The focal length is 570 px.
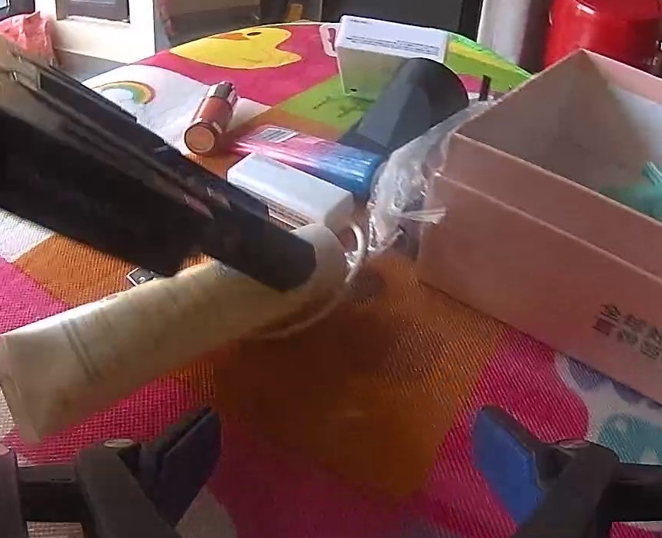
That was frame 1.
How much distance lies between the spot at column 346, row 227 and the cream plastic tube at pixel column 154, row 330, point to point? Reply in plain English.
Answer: approx 114 millimetres
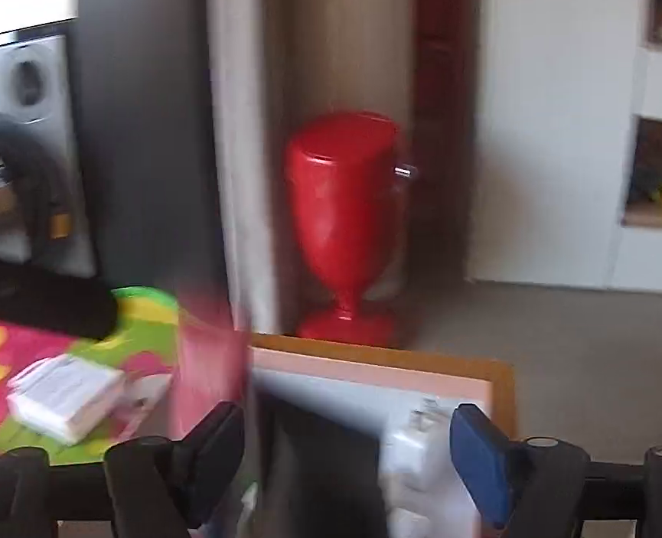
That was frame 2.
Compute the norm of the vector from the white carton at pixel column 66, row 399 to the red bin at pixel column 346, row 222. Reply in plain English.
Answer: 850 millimetres
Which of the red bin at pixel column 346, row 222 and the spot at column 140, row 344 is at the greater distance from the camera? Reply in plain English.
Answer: the red bin at pixel column 346, row 222
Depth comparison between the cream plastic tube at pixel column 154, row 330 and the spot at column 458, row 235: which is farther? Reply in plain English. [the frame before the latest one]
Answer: It would be the spot at column 458, row 235.
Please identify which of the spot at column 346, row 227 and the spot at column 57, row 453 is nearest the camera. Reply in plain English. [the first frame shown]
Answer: The spot at column 57, row 453, I think.
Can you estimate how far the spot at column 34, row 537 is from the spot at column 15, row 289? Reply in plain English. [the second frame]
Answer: 98 millimetres
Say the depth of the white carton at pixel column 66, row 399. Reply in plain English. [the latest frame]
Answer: Its depth is about 387 millimetres.
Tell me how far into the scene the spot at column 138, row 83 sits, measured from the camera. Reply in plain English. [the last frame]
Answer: 1157 millimetres.
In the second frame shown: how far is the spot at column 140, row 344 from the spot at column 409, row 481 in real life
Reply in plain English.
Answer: About 281 millimetres, straight-line.
